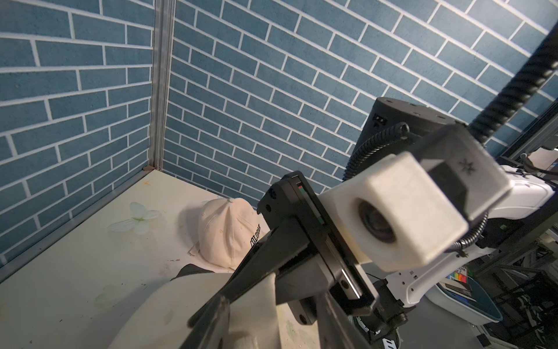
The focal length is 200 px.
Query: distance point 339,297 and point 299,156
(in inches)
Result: roughly 21.8 inches
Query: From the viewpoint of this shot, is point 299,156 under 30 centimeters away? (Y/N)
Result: N
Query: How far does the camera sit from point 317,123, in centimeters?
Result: roughly 60.2 centimeters
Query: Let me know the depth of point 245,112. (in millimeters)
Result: roughly 612 millimeters
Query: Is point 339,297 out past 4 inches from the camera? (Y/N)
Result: Y
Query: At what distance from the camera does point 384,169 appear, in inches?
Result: roughly 2.5 inches
